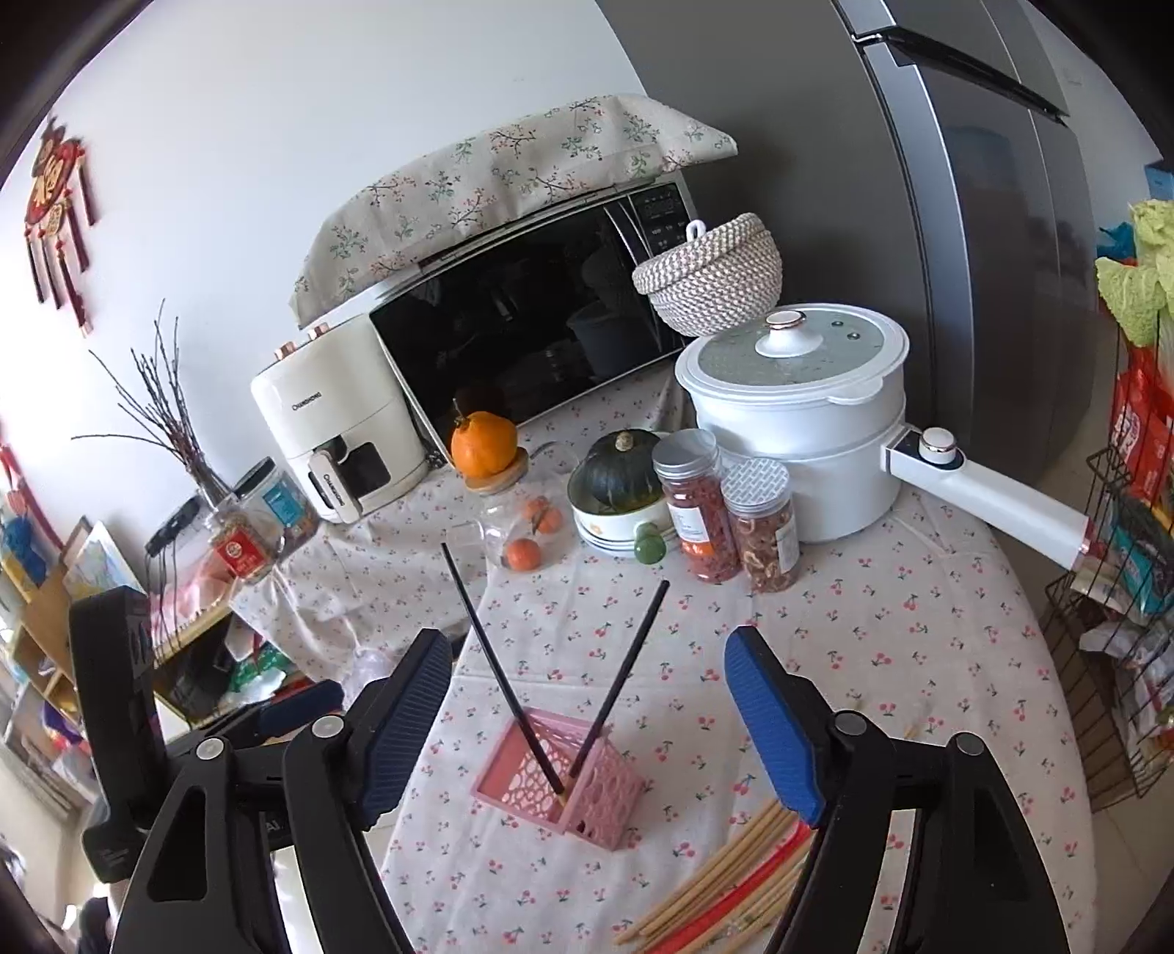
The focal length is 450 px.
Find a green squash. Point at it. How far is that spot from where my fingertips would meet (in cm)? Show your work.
Where the fingertips would meet: at (594, 641), depth ~ 12.9 cm
Green squash: at (621, 478), depth ~ 47.7 cm
Forward = object depth - fingertip depth = 47.7 - 12.9 = 34.8 cm
Right of the fingertips ~ 3.2 cm
Down from the fingertips ~ -7.7 cm
Distance = sqrt(forward**2 + right**2 + down**2) = sqrt(34.8**2 + 3.2**2 + (-7.7)**2) = 35.8 cm
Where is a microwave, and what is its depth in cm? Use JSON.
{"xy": [523, 316], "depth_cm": 54.1}
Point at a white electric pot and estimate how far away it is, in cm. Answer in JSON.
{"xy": [805, 389], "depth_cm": 31.3}
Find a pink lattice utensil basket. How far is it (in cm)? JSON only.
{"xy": [605, 793], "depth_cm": 26.3}
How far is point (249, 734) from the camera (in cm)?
16.6
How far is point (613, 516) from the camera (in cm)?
45.9
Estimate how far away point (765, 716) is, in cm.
8.8
